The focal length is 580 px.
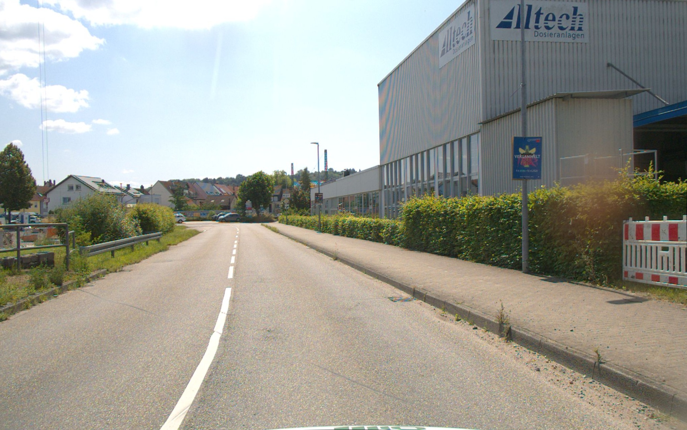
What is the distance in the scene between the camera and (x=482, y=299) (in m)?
9.24

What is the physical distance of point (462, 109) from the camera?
23.8 m

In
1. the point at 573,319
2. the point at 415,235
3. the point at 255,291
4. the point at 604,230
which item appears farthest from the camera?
the point at 415,235

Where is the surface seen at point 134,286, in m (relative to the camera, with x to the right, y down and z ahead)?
(-4.98, 1.64, 13.36)

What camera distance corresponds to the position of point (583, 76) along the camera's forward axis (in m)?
22.6

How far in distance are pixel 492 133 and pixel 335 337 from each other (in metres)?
15.2

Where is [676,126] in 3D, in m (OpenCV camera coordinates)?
(13.02, -3.22, 23.00)

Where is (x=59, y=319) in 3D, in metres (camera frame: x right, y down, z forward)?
(-4.58, 1.63, 9.14)

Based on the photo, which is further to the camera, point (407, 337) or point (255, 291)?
point (255, 291)

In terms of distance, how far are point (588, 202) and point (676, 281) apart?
2.33 metres

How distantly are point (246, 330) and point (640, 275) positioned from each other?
649 centimetres

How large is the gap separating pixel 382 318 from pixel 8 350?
16.3 feet

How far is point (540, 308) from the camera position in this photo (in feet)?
26.7

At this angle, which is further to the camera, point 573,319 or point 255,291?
point 255,291

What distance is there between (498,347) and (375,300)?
3823mm

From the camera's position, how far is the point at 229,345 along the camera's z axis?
6708mm

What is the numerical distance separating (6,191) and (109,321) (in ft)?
273

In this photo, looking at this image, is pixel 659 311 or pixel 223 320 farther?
pixel 223 320

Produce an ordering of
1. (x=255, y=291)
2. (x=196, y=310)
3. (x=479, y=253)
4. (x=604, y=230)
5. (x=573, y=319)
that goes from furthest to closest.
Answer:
1. (x=479, y=253)
2. (x=255, y=291)
3. (x=604, y=230)
4. (x=196, y=310)
5. (x=573, y=319)

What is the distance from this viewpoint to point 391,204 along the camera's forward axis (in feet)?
116

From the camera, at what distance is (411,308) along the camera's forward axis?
9616 mm

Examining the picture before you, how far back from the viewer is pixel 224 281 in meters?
13.4

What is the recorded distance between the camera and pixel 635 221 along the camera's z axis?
957cm
